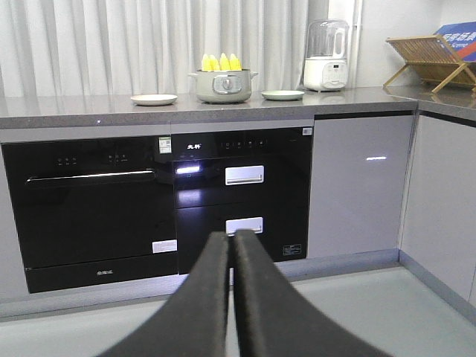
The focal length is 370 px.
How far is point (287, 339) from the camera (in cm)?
6.4
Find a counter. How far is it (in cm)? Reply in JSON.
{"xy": [82, 111], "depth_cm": 137.3}
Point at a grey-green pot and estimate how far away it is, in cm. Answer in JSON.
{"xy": [224, 86], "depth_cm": 159.9}
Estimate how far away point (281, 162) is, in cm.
153.2
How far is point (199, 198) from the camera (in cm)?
150.5
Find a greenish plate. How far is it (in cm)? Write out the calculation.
Pixel: (282, 94)
Opposite edges: (262, 95), (303, 95)
Apparent span = 303 − 262 = 41 px
Physical span ≈ 19.3 cm
Depth = focal length × physical span ÷ apparent span = 370 × 19.3 ÷ 41 = 174.2 cm
